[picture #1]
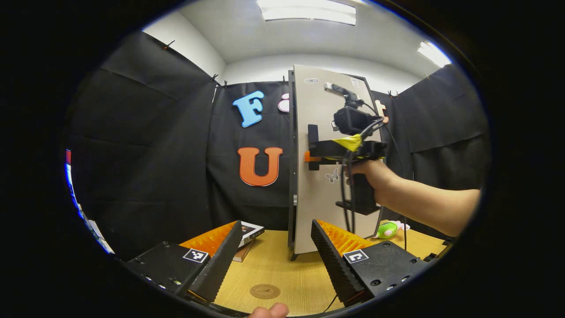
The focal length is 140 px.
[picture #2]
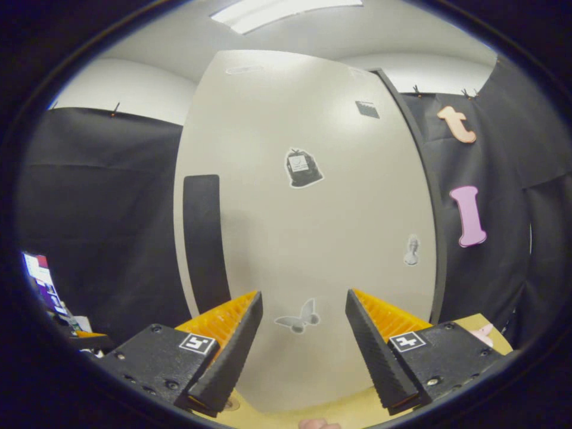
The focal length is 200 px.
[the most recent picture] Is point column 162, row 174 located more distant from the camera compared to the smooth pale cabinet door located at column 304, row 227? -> yep
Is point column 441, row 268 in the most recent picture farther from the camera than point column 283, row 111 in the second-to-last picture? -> nope
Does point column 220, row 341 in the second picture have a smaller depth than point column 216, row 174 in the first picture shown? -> yep
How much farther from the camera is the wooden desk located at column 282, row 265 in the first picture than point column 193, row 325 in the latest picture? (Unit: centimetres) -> 34.5
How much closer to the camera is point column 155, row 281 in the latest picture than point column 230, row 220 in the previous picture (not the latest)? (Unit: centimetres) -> 14.6
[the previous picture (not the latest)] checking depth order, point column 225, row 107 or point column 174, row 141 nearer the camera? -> point column 174, row 141
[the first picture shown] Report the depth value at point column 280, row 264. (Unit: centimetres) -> 43.2
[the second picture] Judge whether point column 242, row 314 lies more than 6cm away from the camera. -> yep
